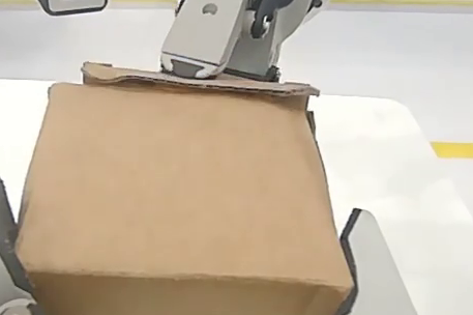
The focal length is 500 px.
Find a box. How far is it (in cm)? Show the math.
Location: (182, 255)
Endpoints: (16, 248), (351, 283)
Size in pixels = sqrt((351 - 16)^2 + (283 - 248)^2) = 337 px
Physical size ≈ 6.5 cm
Depth = focal length * physical size / size in pixels = 500 * 6.5 / 337 = 9.6 cm
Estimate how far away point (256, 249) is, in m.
0.098
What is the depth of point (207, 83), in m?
0.139
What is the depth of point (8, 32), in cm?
257.0
